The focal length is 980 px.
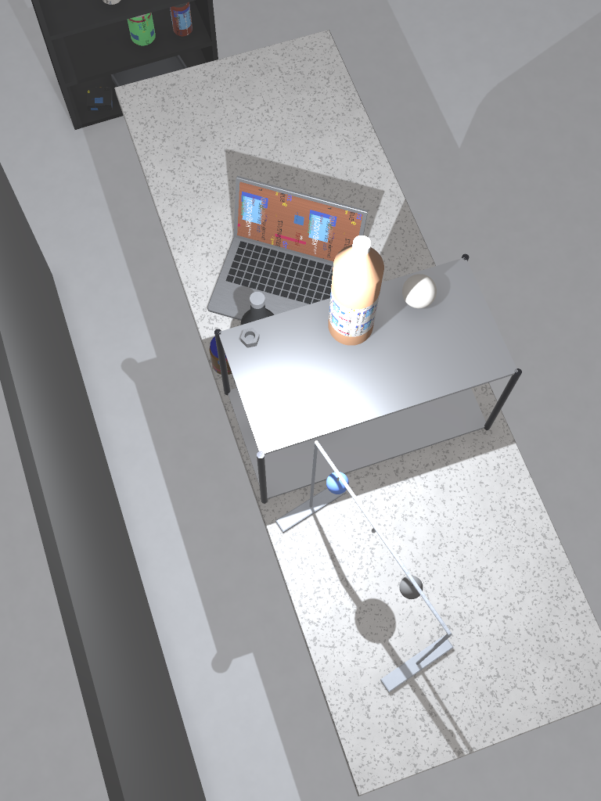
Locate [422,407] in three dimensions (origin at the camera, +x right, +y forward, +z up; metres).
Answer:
(0.270, 2.172, -0.017)

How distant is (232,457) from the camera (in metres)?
2.975

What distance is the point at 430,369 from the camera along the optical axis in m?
1.872

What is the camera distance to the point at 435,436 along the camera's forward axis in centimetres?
214.8

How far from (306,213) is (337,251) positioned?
4.89 inches

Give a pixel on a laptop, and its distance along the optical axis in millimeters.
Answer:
[282, 248], 2304 millimeters

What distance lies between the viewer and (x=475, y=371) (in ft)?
6.141

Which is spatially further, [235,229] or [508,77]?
[508,77]

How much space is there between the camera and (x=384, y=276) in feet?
7.545

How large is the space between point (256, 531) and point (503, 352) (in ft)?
4.039

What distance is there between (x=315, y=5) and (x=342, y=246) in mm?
1760

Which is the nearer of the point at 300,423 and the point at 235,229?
the point at 300,423

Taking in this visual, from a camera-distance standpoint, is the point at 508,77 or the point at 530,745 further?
the point at 508,77

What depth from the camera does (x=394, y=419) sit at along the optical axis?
7.090ft

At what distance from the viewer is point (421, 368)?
1.873 m

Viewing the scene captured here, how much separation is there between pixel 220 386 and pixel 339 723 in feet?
2.504

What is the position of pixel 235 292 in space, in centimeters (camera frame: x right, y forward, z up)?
(-15.1, 226.6, 24.9)

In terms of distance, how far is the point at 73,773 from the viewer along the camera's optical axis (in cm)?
264.5
